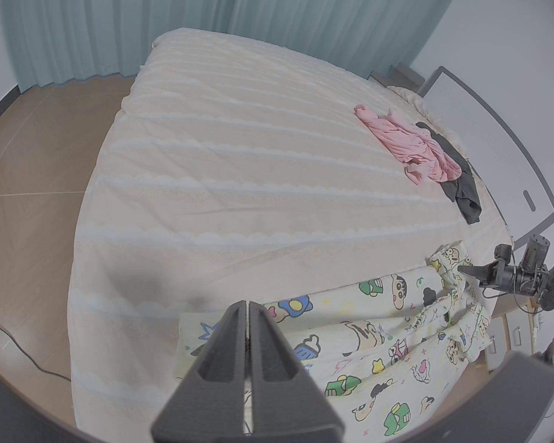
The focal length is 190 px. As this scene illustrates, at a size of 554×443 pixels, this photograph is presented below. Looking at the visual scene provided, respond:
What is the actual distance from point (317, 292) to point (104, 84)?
5.590 feet

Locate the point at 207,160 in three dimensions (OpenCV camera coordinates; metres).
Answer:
(-0.099, -0.088, 0.261)

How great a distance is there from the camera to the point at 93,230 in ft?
0.518

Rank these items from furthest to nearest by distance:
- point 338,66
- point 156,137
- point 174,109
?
point 338,66 > point 174,109 > point 156,137

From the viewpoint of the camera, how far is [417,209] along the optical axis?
16.47 inches

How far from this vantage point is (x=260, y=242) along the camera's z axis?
0.757 feet

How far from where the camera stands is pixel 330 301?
217 mm

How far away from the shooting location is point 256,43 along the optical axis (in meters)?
0.720

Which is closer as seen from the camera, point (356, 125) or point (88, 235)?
point (88, 235)

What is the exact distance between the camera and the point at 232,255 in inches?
8.26

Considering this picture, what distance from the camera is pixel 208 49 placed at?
0.507 m

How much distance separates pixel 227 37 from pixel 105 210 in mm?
981

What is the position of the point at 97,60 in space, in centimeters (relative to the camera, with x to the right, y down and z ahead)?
(-120.7, -111.7, 71.2)

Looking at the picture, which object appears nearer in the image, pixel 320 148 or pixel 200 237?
pixel 200 237

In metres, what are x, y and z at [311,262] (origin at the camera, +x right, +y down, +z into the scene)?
(0.043, 0.051, 0.243)

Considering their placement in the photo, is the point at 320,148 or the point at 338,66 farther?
the point at 338,66

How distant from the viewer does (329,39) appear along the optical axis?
1.084 meters

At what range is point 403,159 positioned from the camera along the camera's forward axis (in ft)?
1.669

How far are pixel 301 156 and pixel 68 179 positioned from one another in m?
0.891

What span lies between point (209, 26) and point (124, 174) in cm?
133.0

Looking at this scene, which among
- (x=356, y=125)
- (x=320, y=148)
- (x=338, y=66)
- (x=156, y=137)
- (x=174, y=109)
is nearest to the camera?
(x=156, y=137)

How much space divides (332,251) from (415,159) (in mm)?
462

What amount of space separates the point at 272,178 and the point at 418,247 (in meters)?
0.316
